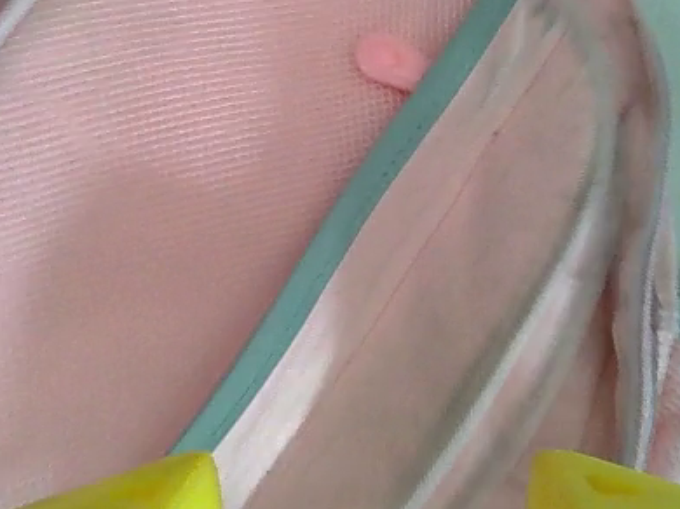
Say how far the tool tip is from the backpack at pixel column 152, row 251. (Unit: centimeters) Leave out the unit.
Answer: 11
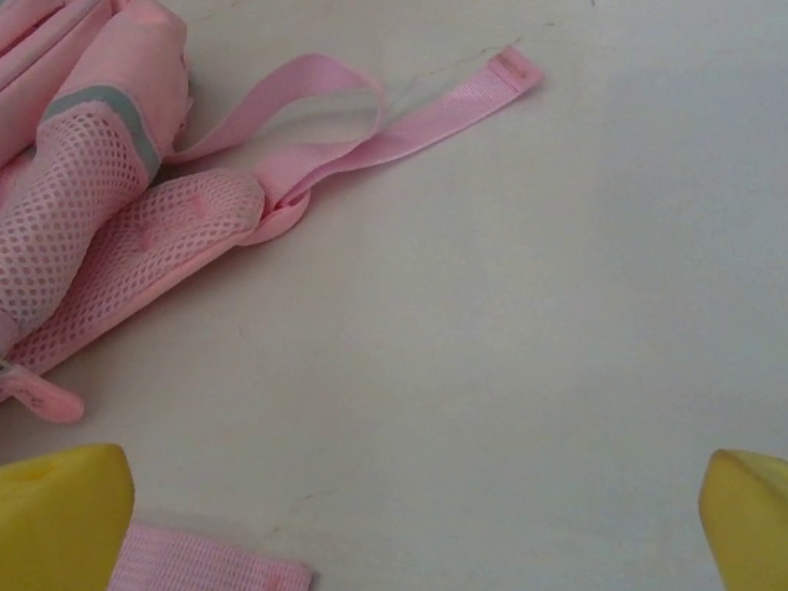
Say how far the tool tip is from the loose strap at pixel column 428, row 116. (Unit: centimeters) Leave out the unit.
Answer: 20
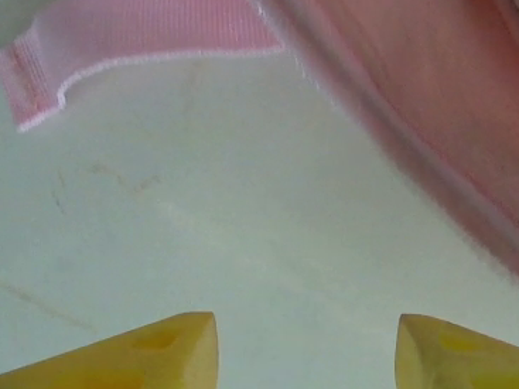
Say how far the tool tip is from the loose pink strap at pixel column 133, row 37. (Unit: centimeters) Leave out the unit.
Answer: 10
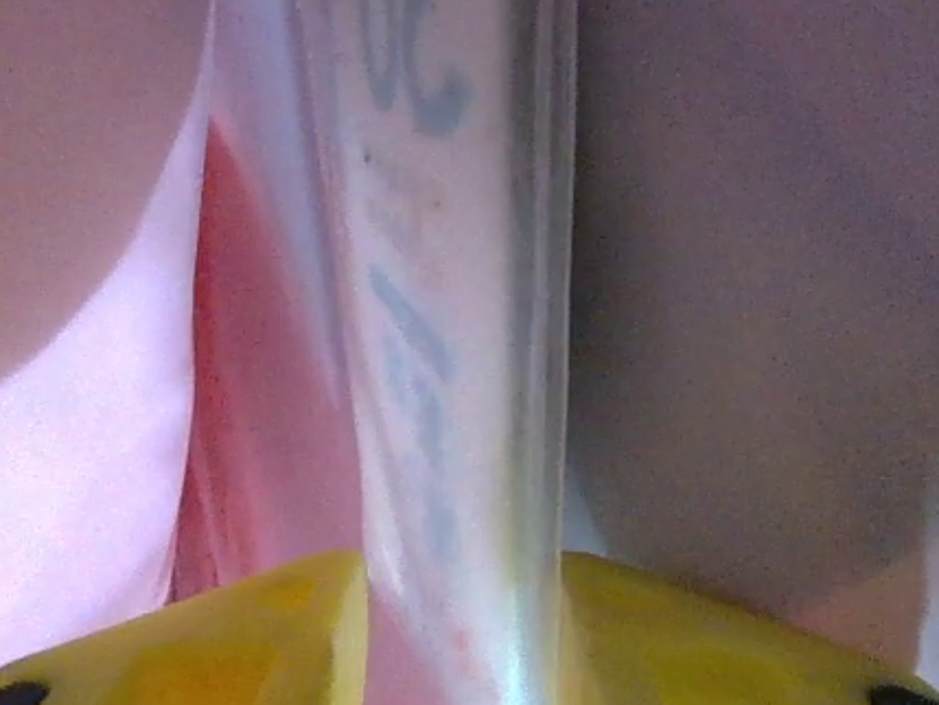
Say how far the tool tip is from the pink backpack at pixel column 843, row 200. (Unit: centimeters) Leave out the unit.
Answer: 6
